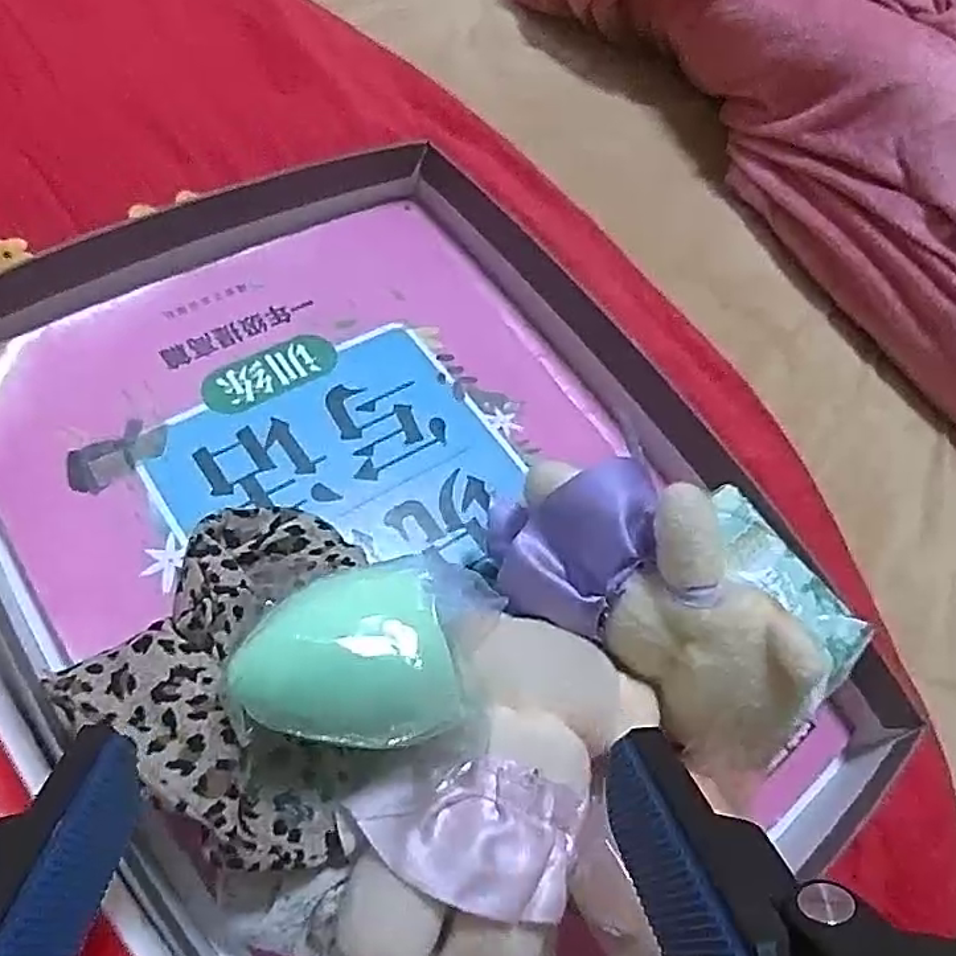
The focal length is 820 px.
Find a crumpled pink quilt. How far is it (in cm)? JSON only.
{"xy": [858, 17], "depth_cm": 32.2}
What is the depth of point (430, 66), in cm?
42.9
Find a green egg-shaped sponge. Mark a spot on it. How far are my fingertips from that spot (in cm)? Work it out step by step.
Where the fingertips would meet: pixel (378, 736), depth ≈ 13.1 cm
Green egg-shaped sponge: pixel (343, 665), depth ≈ 16.8 cm
Forward = object depth − fingertip depth = 16.8 − 13.1 = 3.7 cm
Right of the fingertips ≈ -0.7 cm
Down from the fingertips ≈ -0.5 cm
Straight-line distance = √(forward² + right² + down²) = √(3.7² + (-0.7)² + (-0.5)²) = 3.8 cm
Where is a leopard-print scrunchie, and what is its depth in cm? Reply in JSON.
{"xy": [197, 678], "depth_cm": 18.7}
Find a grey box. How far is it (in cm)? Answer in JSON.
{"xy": [184, 216], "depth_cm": 28.0}
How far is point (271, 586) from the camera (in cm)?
21.5
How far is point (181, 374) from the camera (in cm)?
27.5
